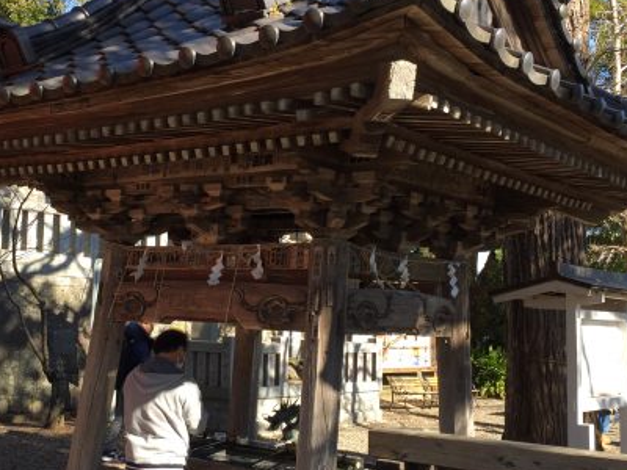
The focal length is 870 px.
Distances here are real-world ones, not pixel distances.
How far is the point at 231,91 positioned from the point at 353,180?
1037 mm

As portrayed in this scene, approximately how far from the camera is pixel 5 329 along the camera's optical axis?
1212 centimetres

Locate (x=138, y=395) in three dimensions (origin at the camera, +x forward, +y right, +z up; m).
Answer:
(5.26, -1.06, -0.97)

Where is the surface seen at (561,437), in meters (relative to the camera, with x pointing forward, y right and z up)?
(6.82, 1.90, -1.55)

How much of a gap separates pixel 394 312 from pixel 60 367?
804cm

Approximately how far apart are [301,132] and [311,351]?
4.26 feet

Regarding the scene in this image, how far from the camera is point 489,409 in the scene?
58.9 feet

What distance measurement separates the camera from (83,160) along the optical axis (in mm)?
5609

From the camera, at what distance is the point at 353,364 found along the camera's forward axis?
571 inches

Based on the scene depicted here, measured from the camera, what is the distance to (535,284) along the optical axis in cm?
603

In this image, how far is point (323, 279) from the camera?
5139mm

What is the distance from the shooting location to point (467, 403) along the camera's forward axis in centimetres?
626

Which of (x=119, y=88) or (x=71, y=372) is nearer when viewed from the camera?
(x=119, y=88)

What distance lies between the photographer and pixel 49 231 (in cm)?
1259

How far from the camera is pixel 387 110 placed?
12.8 ft

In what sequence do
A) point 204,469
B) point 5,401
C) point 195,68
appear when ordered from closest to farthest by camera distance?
point 195,68, point 204,469, point 5,401

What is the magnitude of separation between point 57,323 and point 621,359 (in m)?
8.70

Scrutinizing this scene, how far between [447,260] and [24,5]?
53.3 ft

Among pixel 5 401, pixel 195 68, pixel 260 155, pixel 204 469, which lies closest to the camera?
pixel 195 68

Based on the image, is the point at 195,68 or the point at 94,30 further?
the point at 94,30

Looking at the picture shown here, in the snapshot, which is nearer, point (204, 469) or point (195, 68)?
point (195, 68)

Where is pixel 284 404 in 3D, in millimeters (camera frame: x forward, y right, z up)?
(7206, -242, -1395)

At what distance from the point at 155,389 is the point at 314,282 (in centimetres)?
115
